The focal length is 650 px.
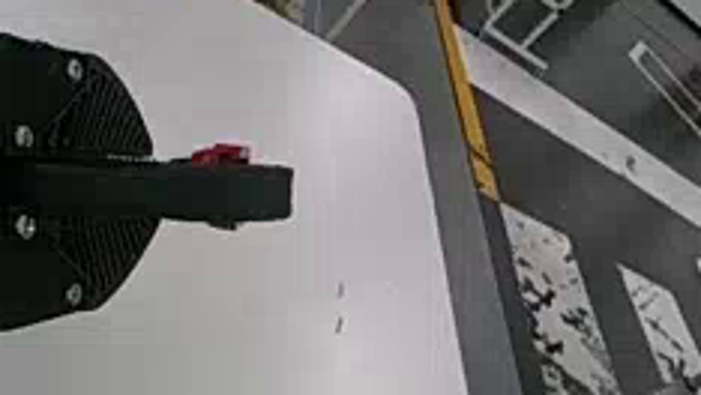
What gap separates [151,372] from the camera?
42.8 cm

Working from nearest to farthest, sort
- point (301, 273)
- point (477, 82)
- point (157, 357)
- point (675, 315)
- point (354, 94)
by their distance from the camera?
point (157, 357)
point (301, 273)
point (354, 94)
point (675, 315)
point (477, 82)

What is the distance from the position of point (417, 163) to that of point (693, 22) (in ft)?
26.956

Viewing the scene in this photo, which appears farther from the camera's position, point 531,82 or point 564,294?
point 531,82

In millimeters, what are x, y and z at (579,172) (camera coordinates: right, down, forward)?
(1142, -129, 3227)

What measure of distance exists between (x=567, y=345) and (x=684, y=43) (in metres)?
6.438

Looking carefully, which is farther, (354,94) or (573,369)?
(573,369)

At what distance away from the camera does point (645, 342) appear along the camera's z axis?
2.532m

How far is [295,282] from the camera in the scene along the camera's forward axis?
55.7 centimetres

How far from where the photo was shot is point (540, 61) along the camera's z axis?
3.918 meters

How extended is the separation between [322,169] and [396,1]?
2.726 m

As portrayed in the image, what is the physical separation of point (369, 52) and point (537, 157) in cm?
96.6

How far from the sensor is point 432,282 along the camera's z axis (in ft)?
2.203

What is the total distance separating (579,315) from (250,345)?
210.7cm

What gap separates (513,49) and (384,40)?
1.190 m

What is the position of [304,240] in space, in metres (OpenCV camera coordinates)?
(-0.042, 0.039, 0.594)

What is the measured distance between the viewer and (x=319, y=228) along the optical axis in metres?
0.617

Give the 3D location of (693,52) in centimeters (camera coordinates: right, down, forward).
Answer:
(396.0, -168.1, 738.2)

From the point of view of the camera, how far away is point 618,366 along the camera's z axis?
2.310 m

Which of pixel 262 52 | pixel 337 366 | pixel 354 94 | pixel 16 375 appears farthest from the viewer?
pixel 354 94

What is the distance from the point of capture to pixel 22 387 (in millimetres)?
376

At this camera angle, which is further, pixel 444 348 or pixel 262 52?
pixel 262 52

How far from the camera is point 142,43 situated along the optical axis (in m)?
0.627
